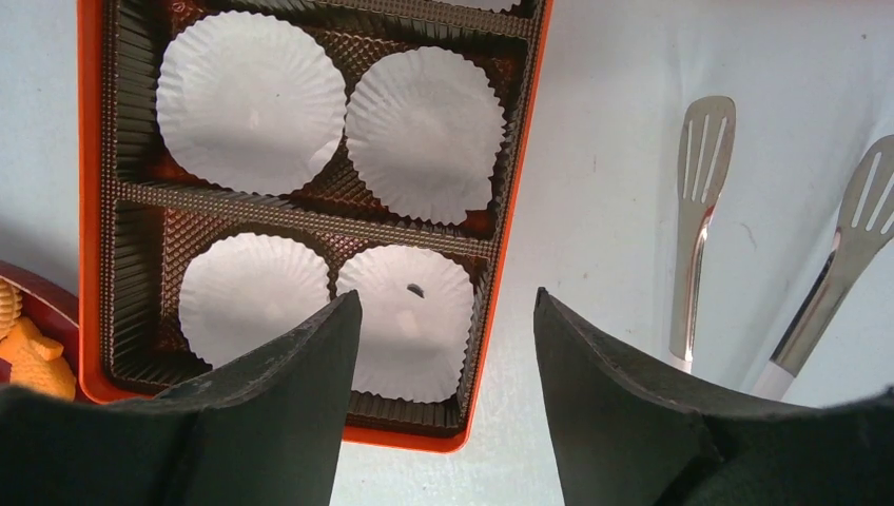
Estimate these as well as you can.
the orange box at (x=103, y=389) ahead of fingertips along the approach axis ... 1.0 cm
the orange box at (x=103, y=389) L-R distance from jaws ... left: 17.7 cm
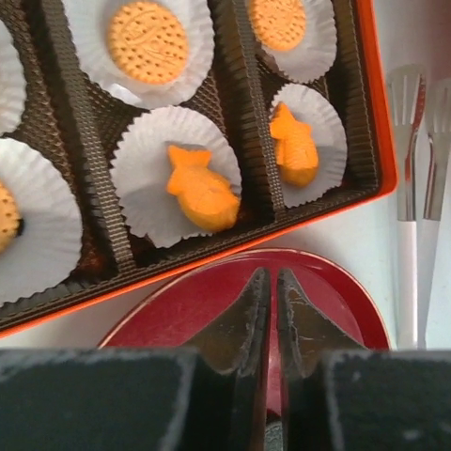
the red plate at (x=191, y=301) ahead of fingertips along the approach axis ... 5.7 cm
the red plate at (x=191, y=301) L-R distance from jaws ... left: 5.8 cm
